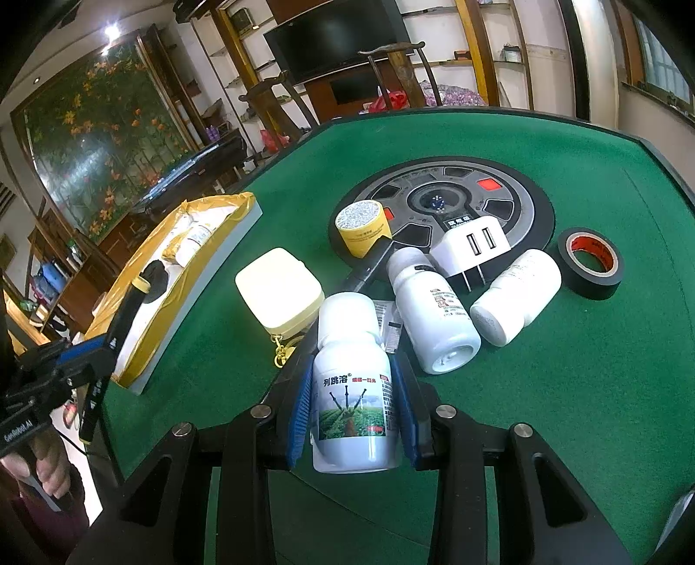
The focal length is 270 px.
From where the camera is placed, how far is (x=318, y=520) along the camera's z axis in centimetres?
10.1

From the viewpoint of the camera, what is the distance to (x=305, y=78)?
71.24 inches

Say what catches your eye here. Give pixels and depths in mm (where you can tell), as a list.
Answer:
- glossy white plastic bottle (354, 391): 88 mm
- table (586, 413)

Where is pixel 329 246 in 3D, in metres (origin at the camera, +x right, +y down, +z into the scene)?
(-0.018, -0.043, 0.242)

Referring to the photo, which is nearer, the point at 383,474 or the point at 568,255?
the point at 383,474

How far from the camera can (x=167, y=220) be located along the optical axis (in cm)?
36.7

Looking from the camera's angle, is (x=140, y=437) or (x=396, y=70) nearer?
(x=140, y=437)

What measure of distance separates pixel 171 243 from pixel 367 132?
0.41 meters

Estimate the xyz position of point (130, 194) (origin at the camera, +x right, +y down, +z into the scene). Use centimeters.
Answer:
(-223.7, -102.0, 191.6)

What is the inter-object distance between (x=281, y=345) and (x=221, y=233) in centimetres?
20.3

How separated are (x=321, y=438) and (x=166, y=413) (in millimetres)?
180

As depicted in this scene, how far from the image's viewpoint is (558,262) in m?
0.15

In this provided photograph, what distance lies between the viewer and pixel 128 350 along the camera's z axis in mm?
248

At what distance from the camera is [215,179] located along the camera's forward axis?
5.038 feet

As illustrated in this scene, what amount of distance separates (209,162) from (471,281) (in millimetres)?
1847

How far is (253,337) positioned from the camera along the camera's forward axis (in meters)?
0.20

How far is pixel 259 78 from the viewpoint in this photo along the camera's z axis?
1.99 m

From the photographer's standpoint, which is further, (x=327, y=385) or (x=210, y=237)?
(x=210, y=237)
